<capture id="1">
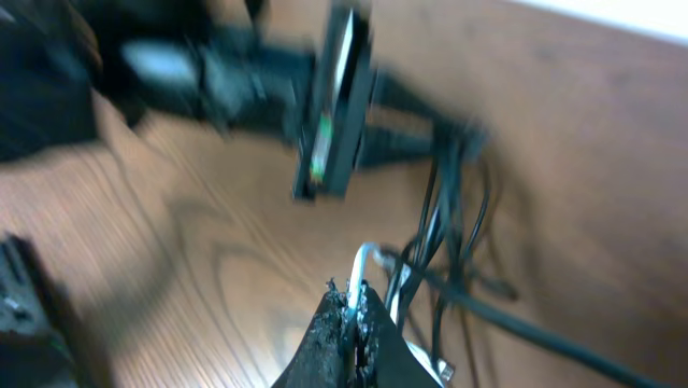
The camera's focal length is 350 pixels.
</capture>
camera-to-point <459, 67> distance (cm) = 47
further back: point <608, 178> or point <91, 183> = point <91, 183>
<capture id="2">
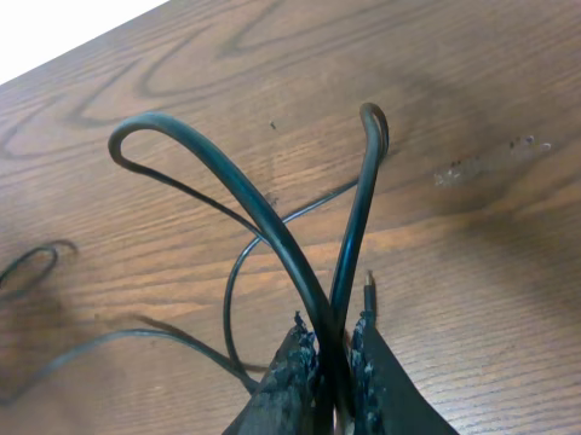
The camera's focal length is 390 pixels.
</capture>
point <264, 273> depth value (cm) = 32
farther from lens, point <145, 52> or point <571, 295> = point <145, 52>
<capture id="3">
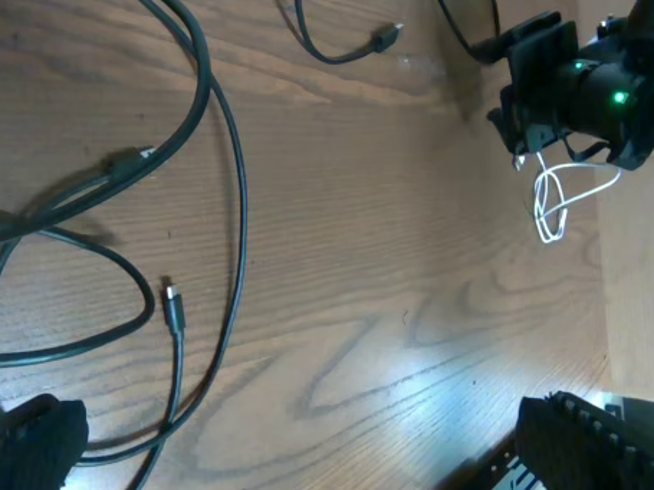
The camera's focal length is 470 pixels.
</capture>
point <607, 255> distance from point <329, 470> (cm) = 68
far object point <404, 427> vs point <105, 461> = point <404, 427>
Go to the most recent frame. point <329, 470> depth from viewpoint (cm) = 36
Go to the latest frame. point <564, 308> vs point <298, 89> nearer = point <298, 89>
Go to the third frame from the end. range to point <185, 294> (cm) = 37
